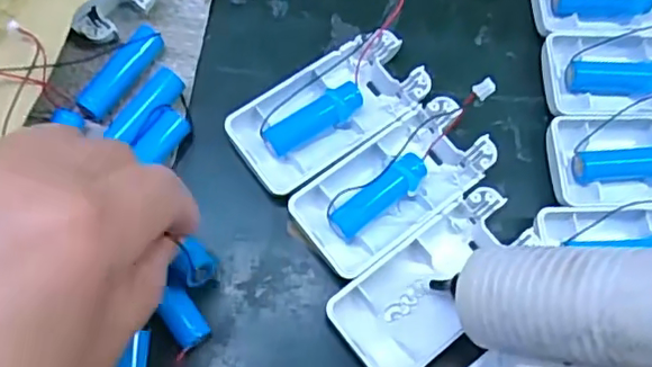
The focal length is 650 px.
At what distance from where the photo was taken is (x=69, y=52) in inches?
11.99

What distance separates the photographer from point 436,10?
33.6cm

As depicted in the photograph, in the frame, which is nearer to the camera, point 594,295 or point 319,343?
point 594,295

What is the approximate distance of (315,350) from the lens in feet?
0.915

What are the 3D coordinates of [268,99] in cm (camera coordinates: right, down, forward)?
(-2.6, -3.8, 29.8)

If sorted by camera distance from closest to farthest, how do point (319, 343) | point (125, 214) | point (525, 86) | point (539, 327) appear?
point (125, 214) → point (539, 327) → point (319, 343) → point (525, 86)

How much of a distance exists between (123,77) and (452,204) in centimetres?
16.1

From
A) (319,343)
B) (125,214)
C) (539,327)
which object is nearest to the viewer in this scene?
(125,214)

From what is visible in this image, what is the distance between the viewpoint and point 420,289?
0.286 meters

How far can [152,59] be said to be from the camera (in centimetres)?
30.9

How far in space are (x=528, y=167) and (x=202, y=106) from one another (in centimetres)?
15.8

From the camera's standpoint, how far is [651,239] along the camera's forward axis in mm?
293

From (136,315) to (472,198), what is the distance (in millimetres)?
153

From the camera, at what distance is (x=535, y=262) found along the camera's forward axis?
0.222 meters

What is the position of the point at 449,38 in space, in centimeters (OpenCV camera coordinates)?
(6.2, -7.3, 33.1)

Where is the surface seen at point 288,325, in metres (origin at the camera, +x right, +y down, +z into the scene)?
(-0.016, 0.061, 0.280)

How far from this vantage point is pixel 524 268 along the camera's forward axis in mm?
224

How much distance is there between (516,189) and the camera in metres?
0.307

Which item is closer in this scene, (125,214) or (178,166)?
(125,214)

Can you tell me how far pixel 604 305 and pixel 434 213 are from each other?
0.100m

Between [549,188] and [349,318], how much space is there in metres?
0.113

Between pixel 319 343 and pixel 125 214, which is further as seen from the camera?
pixel 319 343
